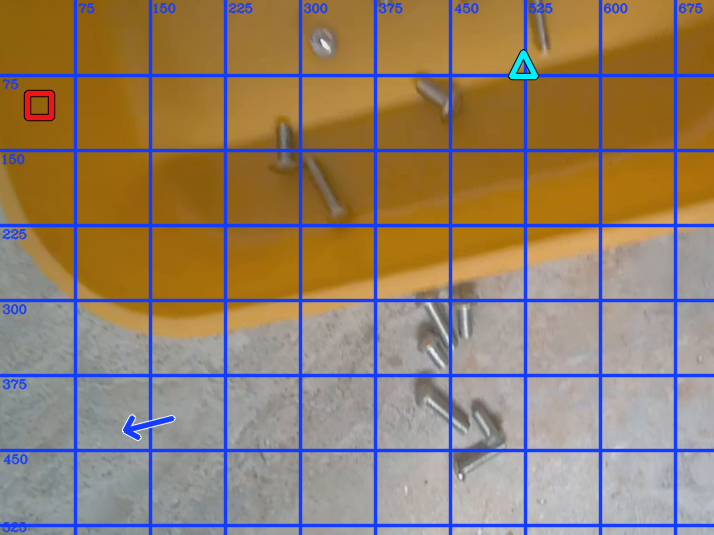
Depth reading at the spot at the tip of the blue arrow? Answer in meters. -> 0.26
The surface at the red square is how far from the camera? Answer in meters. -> 0.19
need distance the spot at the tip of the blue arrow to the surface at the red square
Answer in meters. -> 0.12
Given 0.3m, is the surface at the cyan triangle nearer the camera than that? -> yes
